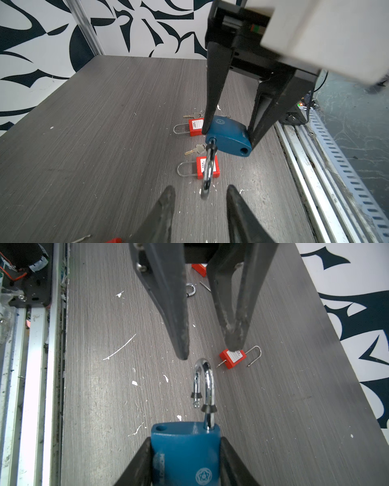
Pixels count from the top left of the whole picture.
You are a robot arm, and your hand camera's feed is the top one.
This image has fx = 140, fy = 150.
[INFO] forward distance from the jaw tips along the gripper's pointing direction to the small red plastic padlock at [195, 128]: 9 in
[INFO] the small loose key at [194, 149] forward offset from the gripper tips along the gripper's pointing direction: 8 in
